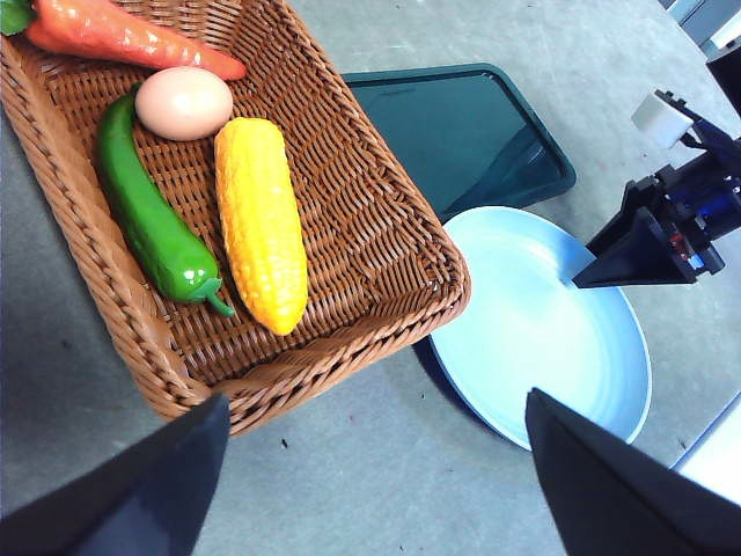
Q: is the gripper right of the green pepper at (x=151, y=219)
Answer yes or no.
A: Yes.
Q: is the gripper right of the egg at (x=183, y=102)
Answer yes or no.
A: Yes.
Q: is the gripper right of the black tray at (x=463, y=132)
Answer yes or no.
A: No.
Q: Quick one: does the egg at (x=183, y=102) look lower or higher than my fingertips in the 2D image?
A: Higher.
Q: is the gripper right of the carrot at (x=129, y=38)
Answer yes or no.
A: Yes.
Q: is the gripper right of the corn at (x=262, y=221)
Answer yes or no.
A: Yes.
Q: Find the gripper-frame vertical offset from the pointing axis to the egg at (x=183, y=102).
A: Up: 5.9 centimeters.
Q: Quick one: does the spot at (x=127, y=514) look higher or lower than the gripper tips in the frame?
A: Lower.
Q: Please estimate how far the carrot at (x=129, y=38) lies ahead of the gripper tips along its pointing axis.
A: 23.9 centimeters.
